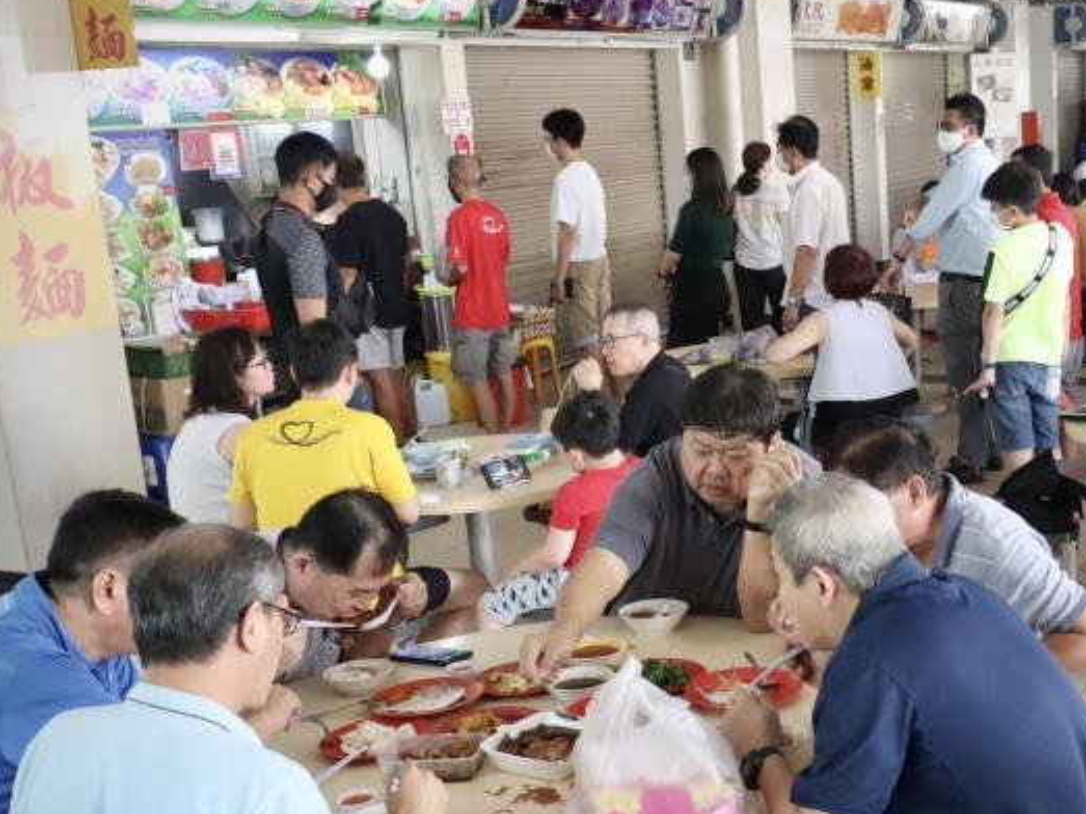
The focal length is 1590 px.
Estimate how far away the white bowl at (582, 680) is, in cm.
305.9
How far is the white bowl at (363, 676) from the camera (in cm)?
316.8
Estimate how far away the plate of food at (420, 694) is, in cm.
302.3
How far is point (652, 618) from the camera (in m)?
3.373
